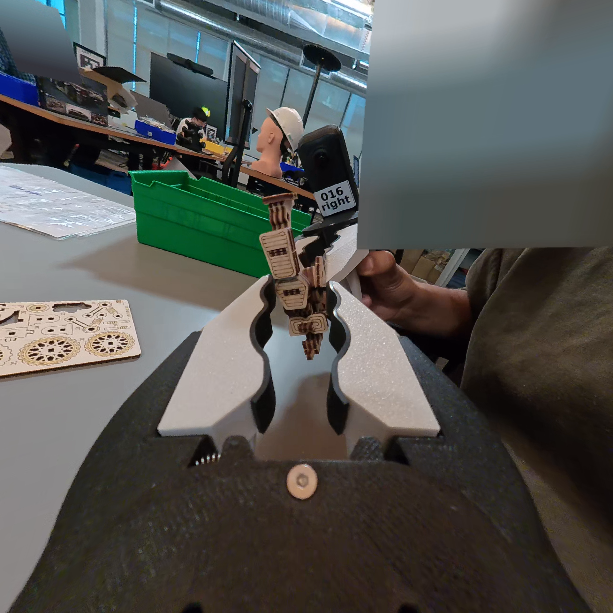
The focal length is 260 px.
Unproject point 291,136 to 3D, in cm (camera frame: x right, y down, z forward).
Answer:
(-8.7, -99.6, 150.4)

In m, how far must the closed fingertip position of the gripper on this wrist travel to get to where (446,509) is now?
0.120

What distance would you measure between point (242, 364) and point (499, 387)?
0.729ft

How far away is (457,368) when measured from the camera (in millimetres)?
355

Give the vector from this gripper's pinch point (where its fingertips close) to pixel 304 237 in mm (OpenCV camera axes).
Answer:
(-2, -54, 103)

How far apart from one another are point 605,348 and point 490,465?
0.524ft

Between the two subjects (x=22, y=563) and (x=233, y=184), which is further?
(x=233, y=184)

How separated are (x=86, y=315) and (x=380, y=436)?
0.935 ft

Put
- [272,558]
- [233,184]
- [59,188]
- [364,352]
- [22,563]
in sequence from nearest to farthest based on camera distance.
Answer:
[272,558]
[364,352]
[22,563]
[59,188]
[233,184]

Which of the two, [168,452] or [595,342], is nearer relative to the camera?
[168,452]

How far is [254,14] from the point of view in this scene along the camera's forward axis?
4.022 m

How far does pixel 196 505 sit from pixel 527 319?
261 mm

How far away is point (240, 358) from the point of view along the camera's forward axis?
8.3 centimetres

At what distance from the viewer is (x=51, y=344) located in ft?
0.665

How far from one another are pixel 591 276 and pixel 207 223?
422 millimetres

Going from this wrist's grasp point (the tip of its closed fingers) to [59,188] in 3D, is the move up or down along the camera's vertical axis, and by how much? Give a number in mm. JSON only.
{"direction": "up", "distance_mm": 214}

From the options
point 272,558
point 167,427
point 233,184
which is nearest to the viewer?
point 272,558

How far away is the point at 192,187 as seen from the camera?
0.544 metres

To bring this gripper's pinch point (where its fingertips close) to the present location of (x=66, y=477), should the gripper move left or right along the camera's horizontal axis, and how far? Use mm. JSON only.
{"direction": "left", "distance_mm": 130}

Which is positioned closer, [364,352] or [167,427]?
[167,427]

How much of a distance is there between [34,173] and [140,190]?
364 mm

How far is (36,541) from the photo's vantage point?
117 millimetres

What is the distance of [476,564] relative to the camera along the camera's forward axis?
4.1 centimetres

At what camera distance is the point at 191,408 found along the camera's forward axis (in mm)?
68

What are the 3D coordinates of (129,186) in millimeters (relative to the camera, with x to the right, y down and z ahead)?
(-1723, -1170, 2504)

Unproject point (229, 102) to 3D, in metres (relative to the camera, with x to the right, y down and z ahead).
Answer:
(-0.302, -0.805, 1.012)

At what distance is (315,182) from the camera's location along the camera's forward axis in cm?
26.4
